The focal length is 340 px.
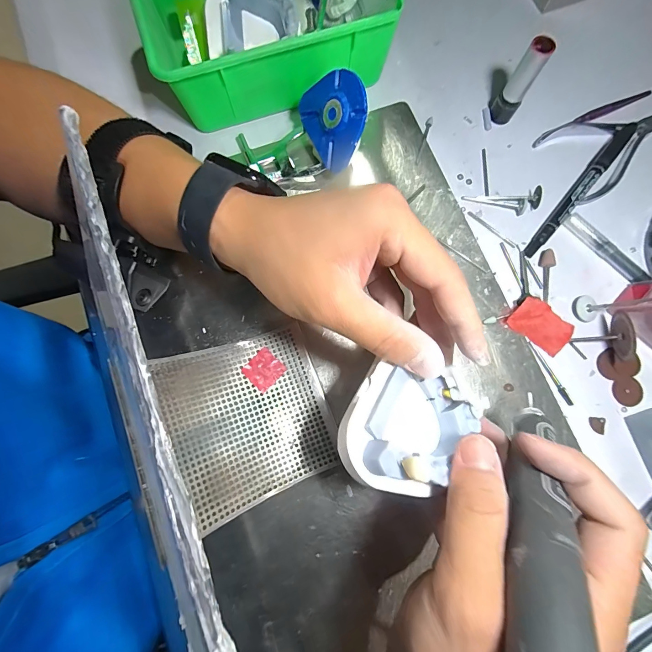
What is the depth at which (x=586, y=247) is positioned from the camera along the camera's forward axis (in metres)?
0.26

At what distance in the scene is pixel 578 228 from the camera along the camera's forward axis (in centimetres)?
25.6

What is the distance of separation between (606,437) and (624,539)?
124mm

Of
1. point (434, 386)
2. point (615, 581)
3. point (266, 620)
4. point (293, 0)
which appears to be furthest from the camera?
point (293, 0)

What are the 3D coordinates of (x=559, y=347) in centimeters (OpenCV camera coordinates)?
(16.5, 1.5, 23.9)

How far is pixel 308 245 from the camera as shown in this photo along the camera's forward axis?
15.4 cm

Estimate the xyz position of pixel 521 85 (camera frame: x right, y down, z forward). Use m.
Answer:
(0.144, -0.177, 0.249)

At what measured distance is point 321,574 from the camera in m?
0.21

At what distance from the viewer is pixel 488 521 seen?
0.442 ft

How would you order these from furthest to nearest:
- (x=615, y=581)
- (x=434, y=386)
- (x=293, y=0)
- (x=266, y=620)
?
(x=293, y=0), (x=266, y=620), (x=434, y=386), (x=615, y=581)

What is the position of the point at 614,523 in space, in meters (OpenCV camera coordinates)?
(0.114, 0.078, 0.135)

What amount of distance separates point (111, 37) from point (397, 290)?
464 millimetres

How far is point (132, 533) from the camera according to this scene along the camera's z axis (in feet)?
0.81

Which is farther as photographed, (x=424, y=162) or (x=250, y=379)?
(x=424, y=162)

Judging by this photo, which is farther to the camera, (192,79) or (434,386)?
(192,79)

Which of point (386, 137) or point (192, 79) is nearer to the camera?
point (192, 79)

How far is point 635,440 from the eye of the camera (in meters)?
0.23

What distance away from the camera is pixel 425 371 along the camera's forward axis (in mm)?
167

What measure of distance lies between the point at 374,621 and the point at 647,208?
1.161ft

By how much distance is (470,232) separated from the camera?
10.33 inches

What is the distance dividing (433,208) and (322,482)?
0.22 meters

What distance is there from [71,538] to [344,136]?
0.32 metres

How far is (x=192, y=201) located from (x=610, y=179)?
1.001 ft
